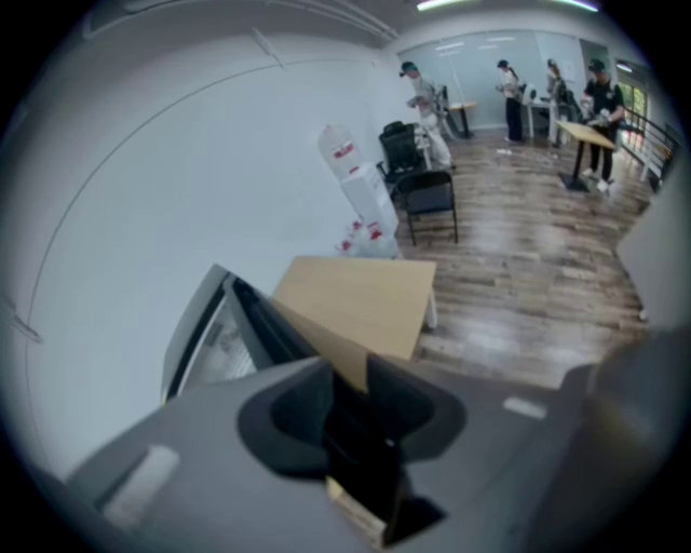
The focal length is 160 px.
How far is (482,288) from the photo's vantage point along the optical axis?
1.069 meters

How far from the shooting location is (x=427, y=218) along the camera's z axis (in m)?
1.740

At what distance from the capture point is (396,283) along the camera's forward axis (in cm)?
65.8

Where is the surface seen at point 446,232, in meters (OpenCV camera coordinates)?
(1.030, -0.459, 1.508)

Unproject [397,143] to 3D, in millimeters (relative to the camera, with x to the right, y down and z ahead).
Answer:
(695, -1838, 1810)

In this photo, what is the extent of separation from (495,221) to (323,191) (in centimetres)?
172.6

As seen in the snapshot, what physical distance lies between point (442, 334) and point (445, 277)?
0.498m

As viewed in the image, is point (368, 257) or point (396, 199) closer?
point (368, 257)

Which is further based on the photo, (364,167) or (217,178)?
(364,167)

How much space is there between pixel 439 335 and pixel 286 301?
1.102 metres

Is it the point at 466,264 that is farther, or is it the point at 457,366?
the point at 466,264

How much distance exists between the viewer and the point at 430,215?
1743mm

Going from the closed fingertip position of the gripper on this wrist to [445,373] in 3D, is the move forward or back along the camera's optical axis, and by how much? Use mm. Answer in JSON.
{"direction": "back", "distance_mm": 42}

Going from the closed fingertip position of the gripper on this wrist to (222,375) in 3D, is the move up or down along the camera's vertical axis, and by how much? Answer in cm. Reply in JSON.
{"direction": "down", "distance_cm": 29.9}

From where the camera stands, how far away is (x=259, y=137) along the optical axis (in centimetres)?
86.4

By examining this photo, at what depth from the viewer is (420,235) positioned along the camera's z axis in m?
1.653

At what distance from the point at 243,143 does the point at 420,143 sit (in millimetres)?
2155

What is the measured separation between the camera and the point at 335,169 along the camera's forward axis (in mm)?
1378

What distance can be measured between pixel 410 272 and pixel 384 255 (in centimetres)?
72.2

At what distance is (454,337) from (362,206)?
1.457 meters

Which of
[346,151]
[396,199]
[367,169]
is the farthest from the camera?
[396,199]

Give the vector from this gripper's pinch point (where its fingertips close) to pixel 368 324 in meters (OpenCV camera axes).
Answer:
(0.077, 0.134, 0.510)

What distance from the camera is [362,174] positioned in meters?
1.338

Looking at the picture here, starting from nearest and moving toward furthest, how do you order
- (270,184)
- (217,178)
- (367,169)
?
1. (217,178)
2. (270,184)
3. (367,169)

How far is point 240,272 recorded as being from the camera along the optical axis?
956mm

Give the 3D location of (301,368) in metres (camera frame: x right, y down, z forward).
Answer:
(-0.026, 0.053, 0.085)

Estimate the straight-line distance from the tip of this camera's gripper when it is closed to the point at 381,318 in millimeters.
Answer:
524
